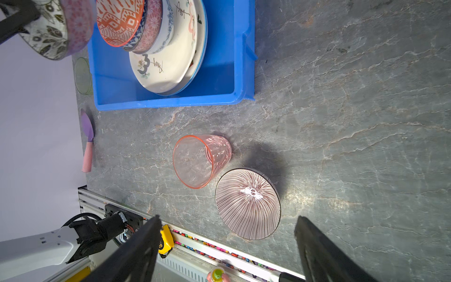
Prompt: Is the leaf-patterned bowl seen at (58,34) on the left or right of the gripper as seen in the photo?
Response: The answer is left.

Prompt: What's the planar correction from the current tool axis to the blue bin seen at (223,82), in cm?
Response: Shift 0.6 centimeters left and 3.5 centimeters up.

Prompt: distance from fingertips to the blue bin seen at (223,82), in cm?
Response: Estimated at 26.3 centimeters.

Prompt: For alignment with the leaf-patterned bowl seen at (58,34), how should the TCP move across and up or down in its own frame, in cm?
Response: Shift 20.6 centimeters left and 10.4 centimeters up.

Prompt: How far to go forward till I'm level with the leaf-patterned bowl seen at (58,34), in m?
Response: Around 0.166 meters forward.

